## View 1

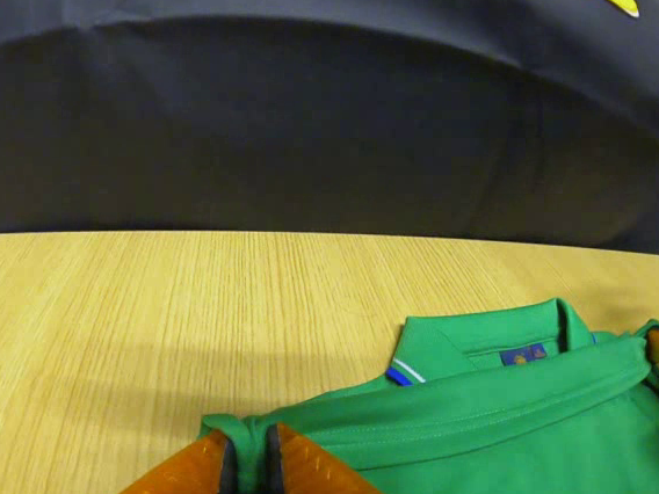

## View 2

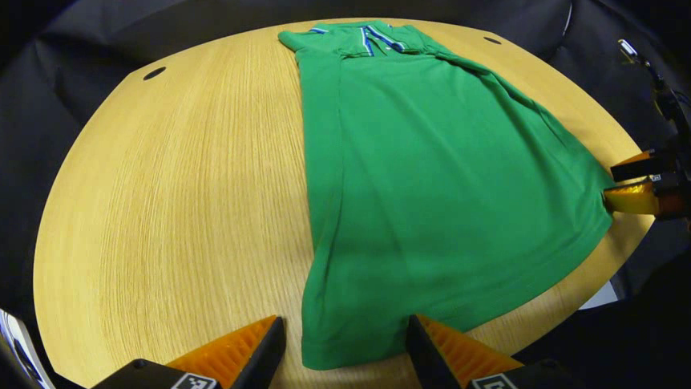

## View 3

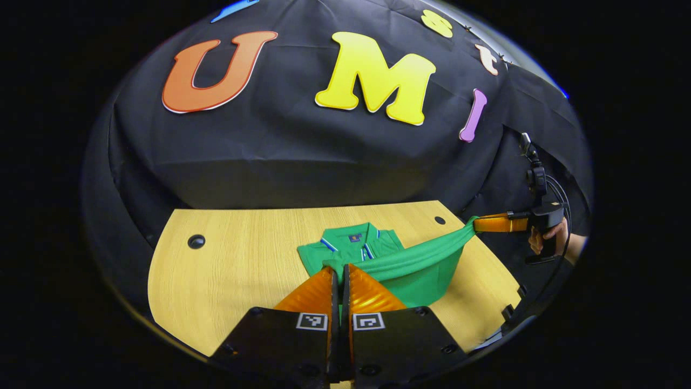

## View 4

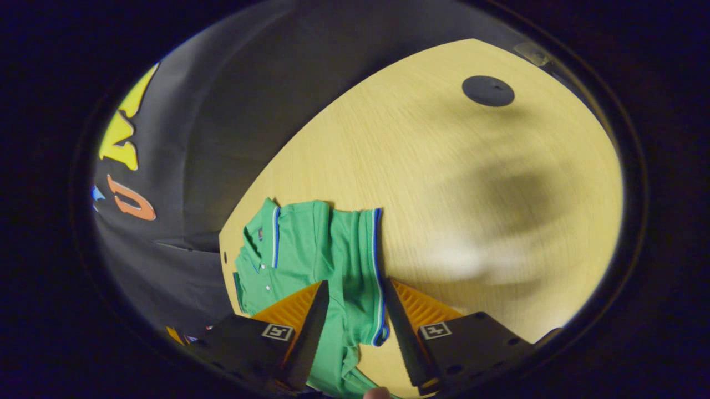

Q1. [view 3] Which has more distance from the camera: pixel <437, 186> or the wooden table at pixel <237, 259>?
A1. pixel <437, 186>

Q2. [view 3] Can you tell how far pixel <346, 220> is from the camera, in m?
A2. 0.52 m

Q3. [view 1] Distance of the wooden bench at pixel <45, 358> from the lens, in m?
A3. 0.14 m

